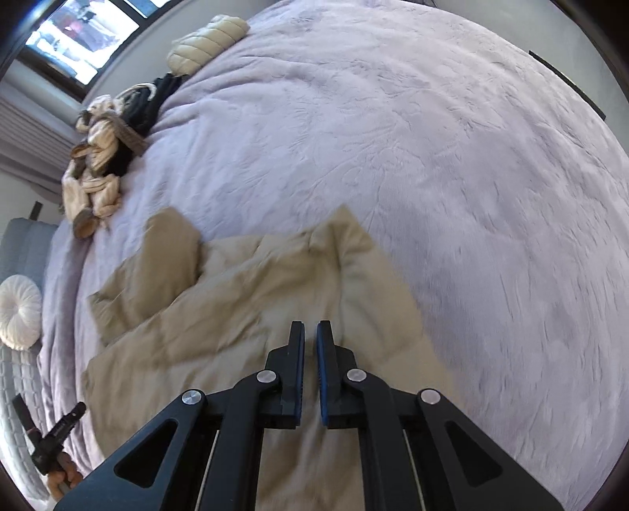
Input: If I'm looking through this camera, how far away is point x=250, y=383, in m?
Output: 0.072
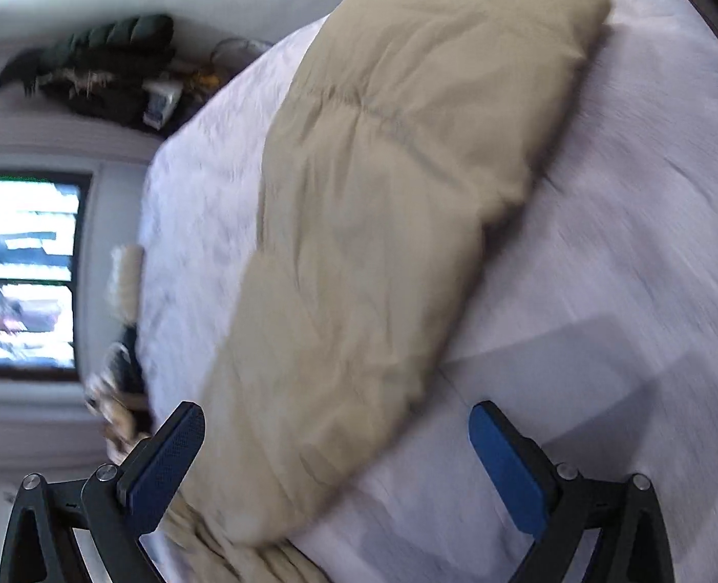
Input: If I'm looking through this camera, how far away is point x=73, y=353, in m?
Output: 1.262
